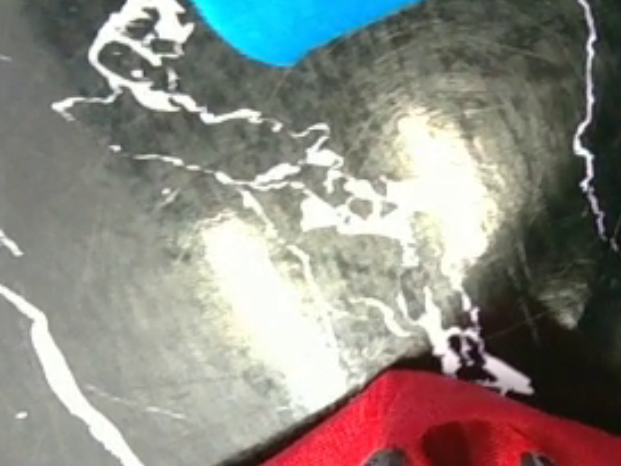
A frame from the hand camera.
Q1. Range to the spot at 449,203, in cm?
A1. approx. 14.4 cm

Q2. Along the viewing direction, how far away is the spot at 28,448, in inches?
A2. approx. 8.7 in

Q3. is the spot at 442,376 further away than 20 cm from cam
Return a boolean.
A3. false

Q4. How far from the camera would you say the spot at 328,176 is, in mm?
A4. approx. 151 mm

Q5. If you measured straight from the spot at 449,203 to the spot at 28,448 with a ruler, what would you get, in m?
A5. approx. 0.130 m

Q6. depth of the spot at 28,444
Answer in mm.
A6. approx. 219 mm

